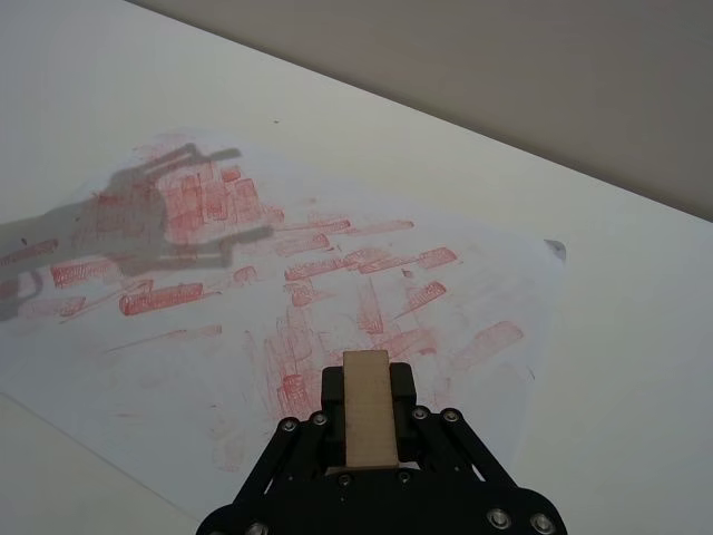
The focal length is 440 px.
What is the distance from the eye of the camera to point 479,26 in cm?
30.8

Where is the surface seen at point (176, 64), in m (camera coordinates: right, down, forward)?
(-0.166, -0.189, 0.405)

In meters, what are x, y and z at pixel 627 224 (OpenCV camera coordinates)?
(0.169, -0.027, 0.270)

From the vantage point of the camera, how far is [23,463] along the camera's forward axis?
6.92 inches

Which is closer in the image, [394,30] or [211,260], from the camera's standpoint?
[211,260]

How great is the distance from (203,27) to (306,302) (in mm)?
419

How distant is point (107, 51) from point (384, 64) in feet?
0.89

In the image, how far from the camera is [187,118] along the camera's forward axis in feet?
1.13

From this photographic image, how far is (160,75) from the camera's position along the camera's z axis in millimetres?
391

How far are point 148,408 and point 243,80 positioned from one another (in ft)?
0.97

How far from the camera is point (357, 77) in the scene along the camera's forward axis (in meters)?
0.41

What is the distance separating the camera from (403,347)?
0.21 m

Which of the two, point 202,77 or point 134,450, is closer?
point 134,450

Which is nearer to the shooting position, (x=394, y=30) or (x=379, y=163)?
(x=379, y=163)

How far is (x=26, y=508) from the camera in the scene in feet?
0.54

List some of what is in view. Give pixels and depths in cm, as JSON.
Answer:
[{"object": "light-brown wooden stamp", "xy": [368, 407], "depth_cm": 14.9}]

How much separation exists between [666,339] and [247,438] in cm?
20.7

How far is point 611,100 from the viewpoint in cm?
28.3
